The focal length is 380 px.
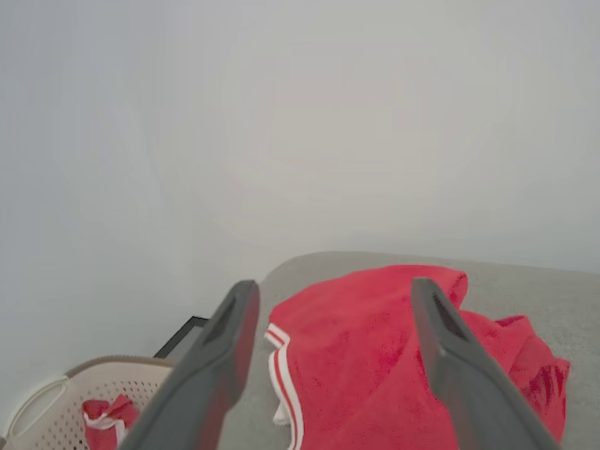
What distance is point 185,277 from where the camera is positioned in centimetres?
90.6

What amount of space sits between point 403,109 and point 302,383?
0.397 metres

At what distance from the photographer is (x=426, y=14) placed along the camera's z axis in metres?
0.437

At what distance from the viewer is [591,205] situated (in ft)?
1.577

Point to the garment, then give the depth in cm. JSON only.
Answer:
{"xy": [356, 393], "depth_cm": 23.0}

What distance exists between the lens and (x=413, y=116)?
513 millimetres

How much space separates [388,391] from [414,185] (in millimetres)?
400

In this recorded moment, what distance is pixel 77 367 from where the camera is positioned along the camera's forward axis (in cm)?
67.7

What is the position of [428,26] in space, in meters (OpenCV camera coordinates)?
(0.153, -0.238, 0.444)

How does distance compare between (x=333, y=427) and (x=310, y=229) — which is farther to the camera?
(x=310, y=229)

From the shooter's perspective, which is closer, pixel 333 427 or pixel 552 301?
pixel 333 427

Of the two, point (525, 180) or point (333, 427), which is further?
point (525, 180)

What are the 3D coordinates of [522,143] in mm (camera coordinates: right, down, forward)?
(292, -108, 477)

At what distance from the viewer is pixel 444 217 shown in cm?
56.7

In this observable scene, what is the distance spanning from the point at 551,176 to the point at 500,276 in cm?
19.1

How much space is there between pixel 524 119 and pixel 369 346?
0.389 meters

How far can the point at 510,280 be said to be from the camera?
0.389 meters

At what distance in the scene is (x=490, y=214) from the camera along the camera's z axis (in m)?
0.539
